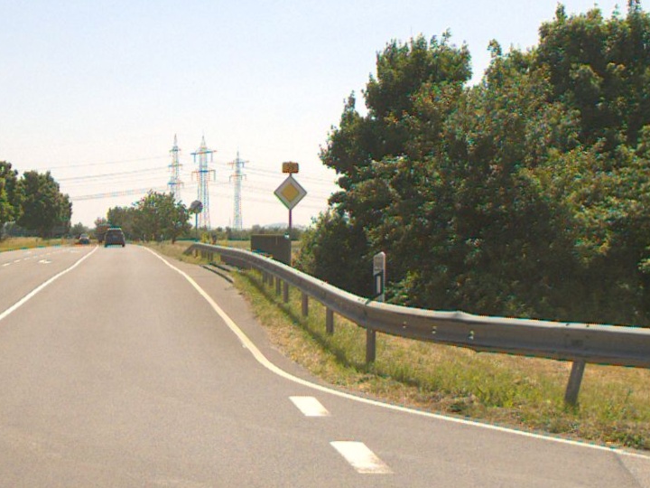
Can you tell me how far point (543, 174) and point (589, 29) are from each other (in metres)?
7.53

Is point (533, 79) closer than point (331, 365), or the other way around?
point (331, 365)

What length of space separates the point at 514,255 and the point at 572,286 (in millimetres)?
2084

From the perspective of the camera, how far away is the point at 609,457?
35.7 ft

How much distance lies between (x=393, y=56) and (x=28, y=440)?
153ft

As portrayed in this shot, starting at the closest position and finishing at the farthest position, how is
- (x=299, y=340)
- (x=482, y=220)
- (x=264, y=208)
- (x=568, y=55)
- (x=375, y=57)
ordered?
(x=299, y=340)
(x=264, y=208)
(x=482, y=220)
(x=568, y=55)
(x=375, y=57)

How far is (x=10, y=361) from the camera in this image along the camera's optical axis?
56.2 ft

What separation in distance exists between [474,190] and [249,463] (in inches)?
1106

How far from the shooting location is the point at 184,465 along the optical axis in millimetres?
9822

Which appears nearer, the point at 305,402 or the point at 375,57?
the point at 305,402

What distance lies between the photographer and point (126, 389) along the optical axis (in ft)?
47.0

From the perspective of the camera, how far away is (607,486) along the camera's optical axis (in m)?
9.59

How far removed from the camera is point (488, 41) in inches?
1683

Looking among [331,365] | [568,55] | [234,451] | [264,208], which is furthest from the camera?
[568,55]

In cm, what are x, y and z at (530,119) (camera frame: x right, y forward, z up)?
(550, 4040, 320)

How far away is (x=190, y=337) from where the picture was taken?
21050mm

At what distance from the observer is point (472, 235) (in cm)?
3810

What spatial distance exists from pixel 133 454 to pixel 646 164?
28020 millimetres

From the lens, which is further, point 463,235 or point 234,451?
point 463,235

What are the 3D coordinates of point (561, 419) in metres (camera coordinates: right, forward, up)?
(1.92, 12.40, -1.38)

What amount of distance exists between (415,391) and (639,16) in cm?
3055

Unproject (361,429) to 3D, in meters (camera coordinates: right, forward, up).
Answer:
(0.28, 11.81, -1.41)

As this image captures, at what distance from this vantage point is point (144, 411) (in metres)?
12.7
